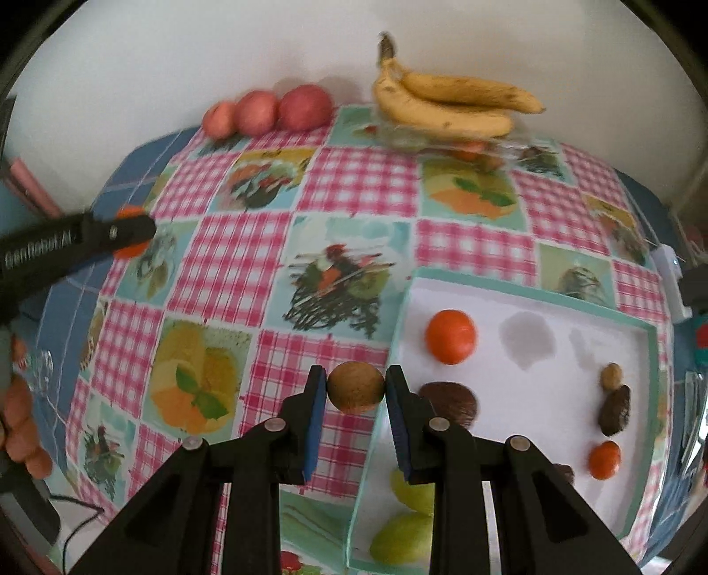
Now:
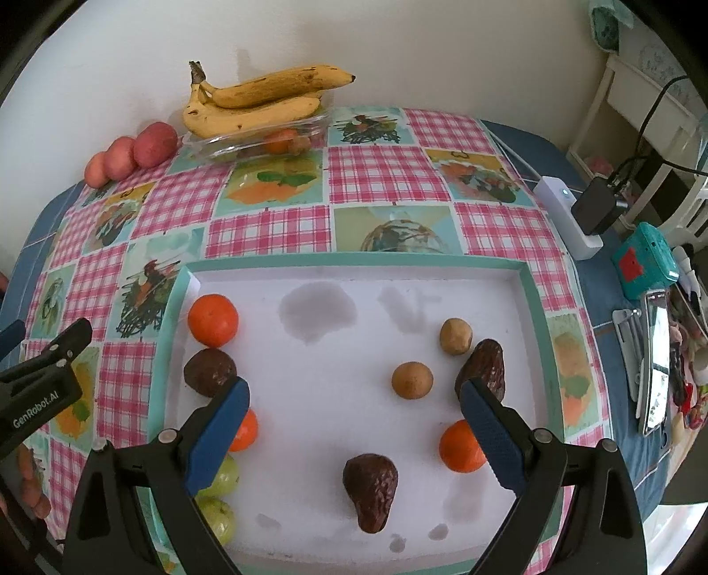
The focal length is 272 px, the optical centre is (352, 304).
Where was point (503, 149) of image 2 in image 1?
[633, 206]
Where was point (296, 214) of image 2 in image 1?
[507, 239]
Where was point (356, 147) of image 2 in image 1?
[534, 177]
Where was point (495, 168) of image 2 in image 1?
[629, 225]
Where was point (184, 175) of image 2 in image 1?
[355, 151]
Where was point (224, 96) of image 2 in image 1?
[420, 83]
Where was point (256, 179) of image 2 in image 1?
[455, 185]
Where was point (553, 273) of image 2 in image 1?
[660, 333]
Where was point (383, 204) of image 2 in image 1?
[570, 248]
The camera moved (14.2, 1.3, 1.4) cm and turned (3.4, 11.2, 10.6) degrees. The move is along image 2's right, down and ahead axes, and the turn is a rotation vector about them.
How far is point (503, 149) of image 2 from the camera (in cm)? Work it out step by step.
Same point in image 1: (633, 206)
Lens distortion: too large to triangulate
Depth by eye ≈ 32.0 cm
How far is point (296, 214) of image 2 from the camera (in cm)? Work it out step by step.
Same point in image 1: (507, 239)
Lens distortion: too large to triangulate
Depth by eye ≈ 24.1 cm
